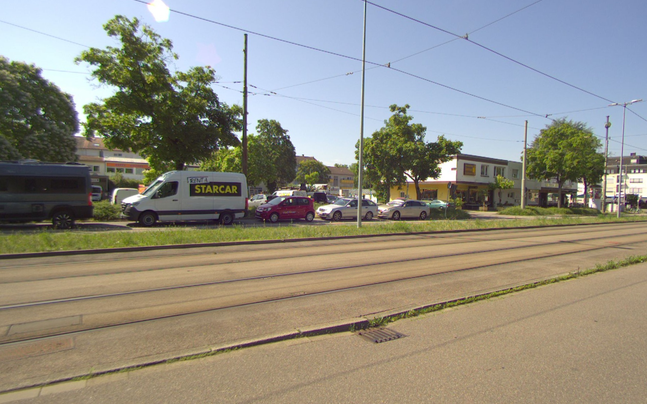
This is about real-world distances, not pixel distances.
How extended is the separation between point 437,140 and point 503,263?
2680 cm

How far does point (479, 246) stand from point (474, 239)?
1500mm

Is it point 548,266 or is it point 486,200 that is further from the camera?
point 486,200

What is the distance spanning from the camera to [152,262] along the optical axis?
744cm

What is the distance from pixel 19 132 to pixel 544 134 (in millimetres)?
58772

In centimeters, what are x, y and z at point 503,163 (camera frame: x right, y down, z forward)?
(2604, -539, 5145)

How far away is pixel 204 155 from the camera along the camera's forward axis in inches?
785

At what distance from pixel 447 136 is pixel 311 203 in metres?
16.6

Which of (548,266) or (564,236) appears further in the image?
(564,236)

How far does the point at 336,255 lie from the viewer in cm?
867

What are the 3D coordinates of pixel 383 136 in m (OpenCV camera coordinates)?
(5.01, -5.24, 29.92)

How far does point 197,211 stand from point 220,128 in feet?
19.3

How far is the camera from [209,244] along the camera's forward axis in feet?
32.2

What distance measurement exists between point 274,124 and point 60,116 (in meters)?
29.3

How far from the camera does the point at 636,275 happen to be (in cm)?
735

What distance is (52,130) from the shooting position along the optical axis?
33531mm

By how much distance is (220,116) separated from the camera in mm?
21190

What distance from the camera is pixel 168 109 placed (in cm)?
1677

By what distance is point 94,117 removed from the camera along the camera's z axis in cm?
1957

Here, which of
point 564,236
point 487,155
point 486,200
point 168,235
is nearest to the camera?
point 168,235

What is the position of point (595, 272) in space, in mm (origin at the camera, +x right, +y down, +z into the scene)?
(5931, 1473, 7742)

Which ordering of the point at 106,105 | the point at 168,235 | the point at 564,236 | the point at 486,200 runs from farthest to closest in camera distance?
1. the point at 486,200
2. the point at 106,105
3. the point at 564,236
4. the point at 168,235

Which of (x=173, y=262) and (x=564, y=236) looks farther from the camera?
(x=564, y=236)
